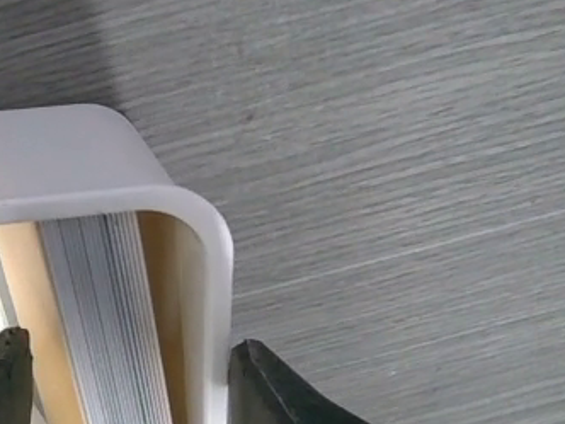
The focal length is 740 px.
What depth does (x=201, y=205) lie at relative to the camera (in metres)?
0.12

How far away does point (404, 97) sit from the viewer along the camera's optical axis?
20.0cm

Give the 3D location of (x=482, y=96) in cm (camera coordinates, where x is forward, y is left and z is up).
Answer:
(20.6, -5.0, 3.0)

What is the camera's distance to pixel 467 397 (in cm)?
26.5

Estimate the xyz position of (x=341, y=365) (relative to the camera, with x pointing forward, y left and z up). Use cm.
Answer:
(24.0, -1.8, -4.9)

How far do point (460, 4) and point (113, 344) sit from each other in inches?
4.66

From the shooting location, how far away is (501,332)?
0.25 meters

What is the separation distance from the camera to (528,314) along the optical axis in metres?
0.25

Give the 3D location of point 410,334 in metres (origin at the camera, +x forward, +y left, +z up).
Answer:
(0.242, -0.040, -0.039)

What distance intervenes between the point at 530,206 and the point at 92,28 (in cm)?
13.6

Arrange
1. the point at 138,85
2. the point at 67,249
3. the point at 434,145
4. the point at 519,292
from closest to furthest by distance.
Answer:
the point at 67,249 → the point at 138,85 → the point at 434,145 → the point at 519,292

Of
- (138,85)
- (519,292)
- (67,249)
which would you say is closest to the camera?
(67,249)

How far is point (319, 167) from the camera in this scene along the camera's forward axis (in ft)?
0.66

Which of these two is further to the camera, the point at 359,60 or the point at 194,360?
the point at 359,60

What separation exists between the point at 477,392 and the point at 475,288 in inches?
1.82

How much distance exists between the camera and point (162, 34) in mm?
172

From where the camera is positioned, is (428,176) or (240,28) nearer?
(240,28)

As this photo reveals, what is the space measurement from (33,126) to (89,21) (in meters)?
0.03

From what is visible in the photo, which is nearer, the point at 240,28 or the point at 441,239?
the point at 240,28

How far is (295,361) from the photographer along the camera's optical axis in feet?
0.77

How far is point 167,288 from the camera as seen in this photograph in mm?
142

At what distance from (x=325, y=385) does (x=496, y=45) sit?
0.11 m

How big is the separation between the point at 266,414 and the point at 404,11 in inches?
4.71
